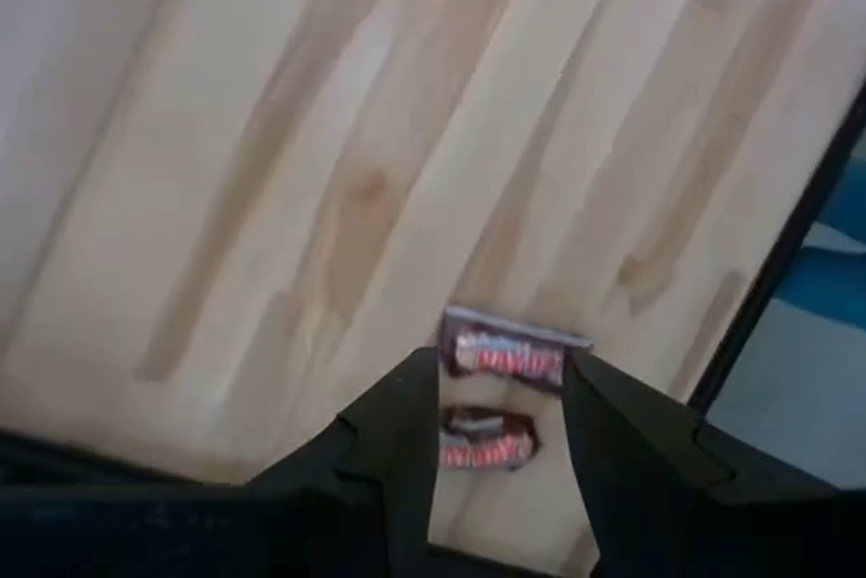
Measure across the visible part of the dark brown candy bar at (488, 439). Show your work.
True size ≈ 3.4 cm
Opposite edges: (488, 467), (489, 407)
Apparent size = sqrt((489 - 488)^2 + (467 - 407)^2) = 60 px
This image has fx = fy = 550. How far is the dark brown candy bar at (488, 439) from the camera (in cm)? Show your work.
Distance = focal length * true size / apparent size = 550 * 3.4 / 60 = 31.2 cm
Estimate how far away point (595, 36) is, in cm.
29.8
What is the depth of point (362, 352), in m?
0.30
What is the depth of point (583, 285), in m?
0.33
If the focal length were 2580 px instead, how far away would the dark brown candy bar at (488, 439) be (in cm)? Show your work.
Distance = focal length * true size / apparent size = 2580 * 3.4 / 60 = 146.2 cm
